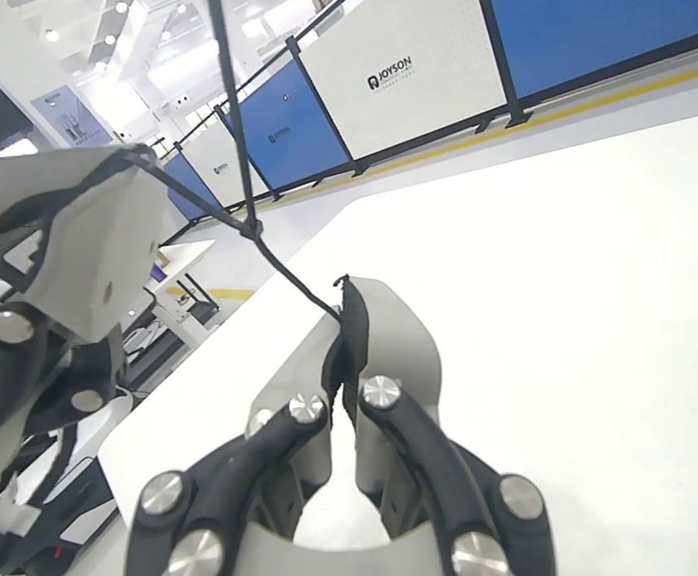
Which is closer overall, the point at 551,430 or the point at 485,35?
the point at 551,430

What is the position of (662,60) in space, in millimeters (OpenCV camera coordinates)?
(1493, -1070, 1802)

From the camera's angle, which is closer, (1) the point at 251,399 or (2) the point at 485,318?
(2) the point at 485,318

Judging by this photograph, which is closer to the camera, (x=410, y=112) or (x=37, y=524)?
(x=37, y=524)

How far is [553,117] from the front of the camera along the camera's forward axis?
2061 millimetres

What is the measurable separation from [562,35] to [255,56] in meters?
4.02

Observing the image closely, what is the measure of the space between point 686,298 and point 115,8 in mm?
6426

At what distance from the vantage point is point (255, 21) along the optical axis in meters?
4.90

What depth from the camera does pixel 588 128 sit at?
1.77 metres

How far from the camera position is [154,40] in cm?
490.2

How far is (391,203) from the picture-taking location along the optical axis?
605 millimetres

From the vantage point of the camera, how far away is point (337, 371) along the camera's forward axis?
0.373 ft

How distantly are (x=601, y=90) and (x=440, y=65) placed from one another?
91.6 centimetres

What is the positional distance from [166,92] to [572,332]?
6.03 m

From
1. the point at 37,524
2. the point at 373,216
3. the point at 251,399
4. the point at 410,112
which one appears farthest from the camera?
the point at 410,112

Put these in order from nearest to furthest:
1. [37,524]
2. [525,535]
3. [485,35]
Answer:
1. [525,535]
2. [37,524]
3. [485,35]

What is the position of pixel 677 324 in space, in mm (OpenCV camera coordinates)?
(195, 23, 214)

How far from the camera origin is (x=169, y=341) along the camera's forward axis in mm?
2408

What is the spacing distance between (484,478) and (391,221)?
0.50 metres

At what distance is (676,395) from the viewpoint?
7.26 inches

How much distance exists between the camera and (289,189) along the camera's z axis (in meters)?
3.89

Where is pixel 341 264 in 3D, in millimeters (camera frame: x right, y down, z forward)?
(-6, -30, 519)

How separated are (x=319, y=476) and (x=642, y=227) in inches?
12.70
